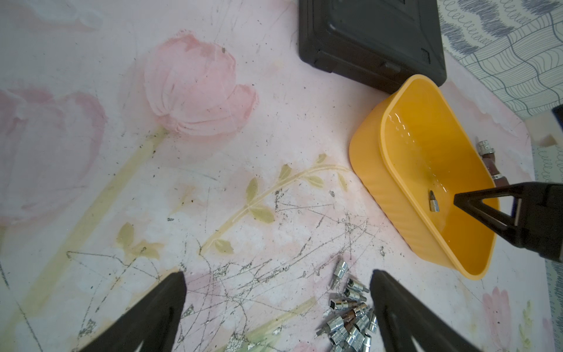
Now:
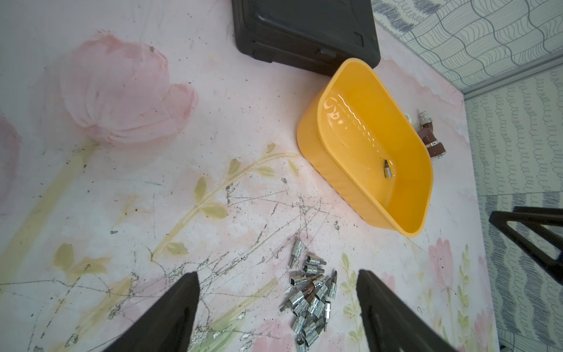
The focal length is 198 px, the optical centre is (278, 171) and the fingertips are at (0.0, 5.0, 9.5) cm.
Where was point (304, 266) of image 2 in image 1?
[345, 289]
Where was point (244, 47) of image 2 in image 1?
[306, 55]
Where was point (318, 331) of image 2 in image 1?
out of view
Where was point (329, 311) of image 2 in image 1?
[369, 347]
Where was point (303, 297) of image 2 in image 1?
[342, 324]
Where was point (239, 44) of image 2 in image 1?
[302, 52]
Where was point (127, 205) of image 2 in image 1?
[185, 195]
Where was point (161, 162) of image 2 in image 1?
[219, 157]
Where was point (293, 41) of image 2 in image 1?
[359, 52]
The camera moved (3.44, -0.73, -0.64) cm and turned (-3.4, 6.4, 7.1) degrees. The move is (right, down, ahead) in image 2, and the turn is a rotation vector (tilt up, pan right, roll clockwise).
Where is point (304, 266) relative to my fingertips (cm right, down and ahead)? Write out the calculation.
Same point in image 1: (345, 289)
Lens distortion: small
Without the rotation = (345, 289) rotated by (3.4, -6.4, -7.1) degrees = (332, 263)
Shift in x = 332 − 304 = 28 px
Pixels from centre = 332 − 278 = 54 px
Depth = (focal length × move right − pixels from centre × move ahead) ÷ shift = (198 × 3.44 − 54 × (-0.64)) ÷ 28 = (681.12 − (-34.56)) ÷ 28 = 715.68 ÷ 28 = 25.6 cm
Right of the camera ≈ 3.4 cm
Down from the camera ≈ 11.4 cm
Offset = (right, down, depth) − fingertips = (3.4, 11.4, 25.6) − (0.0, 5.0, 9.5) = (3.4, 6.4, 16.1) cm
Would closing now pinch that exact spot? no
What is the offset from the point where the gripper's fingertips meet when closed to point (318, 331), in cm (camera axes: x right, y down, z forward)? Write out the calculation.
Same point in image 1: out of view, so can't triangulate
Depth by eye ≈ 25.1 cm
Right of the camera ≈ 5.2 cm
Down from the camera ≈ 19.0 cm
Offset = (right, down, depth) − fingertips = (5.2, 19.0, 25.1) − (0.0, 5.0, 9.5) = (5.2, 14.0, 15.6) cm
Would closing now pinch that exact spot? no
